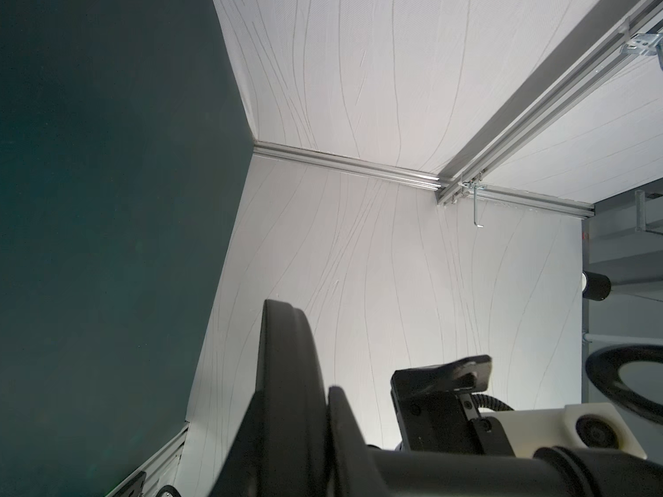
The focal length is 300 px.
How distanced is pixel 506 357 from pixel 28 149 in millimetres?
961

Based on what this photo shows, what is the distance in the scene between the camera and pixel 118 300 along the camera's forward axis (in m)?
0.34

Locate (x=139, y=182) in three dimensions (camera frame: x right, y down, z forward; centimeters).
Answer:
(-23.9, -7.7, 33.8)

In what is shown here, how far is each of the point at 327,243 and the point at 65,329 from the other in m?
0.61

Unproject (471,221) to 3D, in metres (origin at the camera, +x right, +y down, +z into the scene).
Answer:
(0.377, -0.070, 0.869)

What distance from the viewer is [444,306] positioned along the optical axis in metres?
0.82

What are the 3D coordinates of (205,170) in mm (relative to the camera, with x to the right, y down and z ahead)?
(-234, -135, 518)

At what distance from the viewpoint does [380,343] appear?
0.78m

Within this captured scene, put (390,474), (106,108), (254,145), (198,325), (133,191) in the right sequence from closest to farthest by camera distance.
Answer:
(390,474) < (106,108) < (133,191) < (198,325) < (254,145)

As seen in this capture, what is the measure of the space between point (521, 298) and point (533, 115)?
0.47 metres

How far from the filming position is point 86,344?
0.985 ft

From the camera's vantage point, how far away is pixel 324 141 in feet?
2.56

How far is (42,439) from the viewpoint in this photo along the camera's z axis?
0.26 meters

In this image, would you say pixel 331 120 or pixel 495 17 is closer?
pixel 495 17

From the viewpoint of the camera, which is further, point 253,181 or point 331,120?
point 253,181

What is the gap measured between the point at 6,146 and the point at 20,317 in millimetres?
131

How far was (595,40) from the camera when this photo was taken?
44.4 centimetres

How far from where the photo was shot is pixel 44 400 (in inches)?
10.11

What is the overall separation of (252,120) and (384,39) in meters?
0.37

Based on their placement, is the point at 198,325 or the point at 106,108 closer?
the point at 106,108

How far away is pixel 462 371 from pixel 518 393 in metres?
0.70

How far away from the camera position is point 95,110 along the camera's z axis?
0.25 m

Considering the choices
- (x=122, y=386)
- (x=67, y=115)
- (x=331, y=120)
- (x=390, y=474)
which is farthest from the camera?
(x=331, y=120)
